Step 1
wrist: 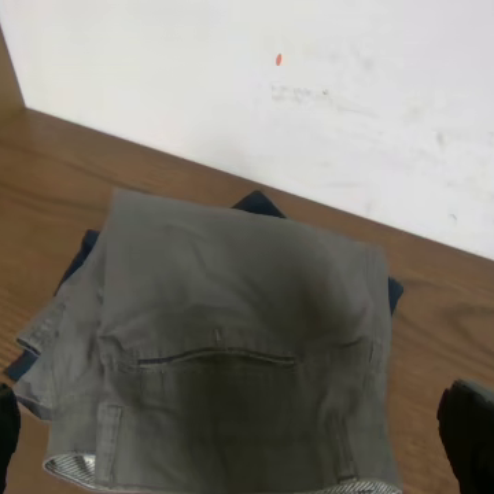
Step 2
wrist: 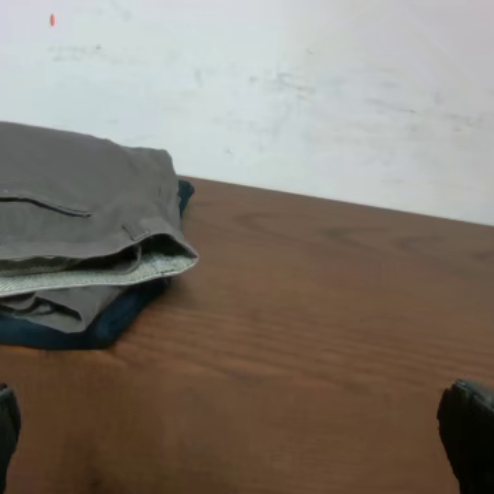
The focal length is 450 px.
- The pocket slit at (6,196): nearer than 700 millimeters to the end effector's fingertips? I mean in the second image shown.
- yes
